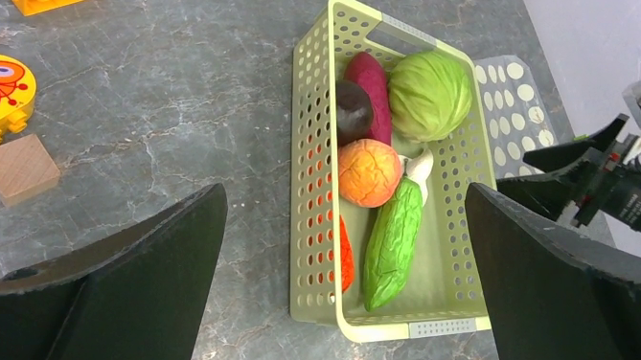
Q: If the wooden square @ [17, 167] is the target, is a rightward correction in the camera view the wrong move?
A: yes
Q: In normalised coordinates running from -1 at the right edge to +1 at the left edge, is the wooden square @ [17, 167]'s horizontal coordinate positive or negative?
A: positive
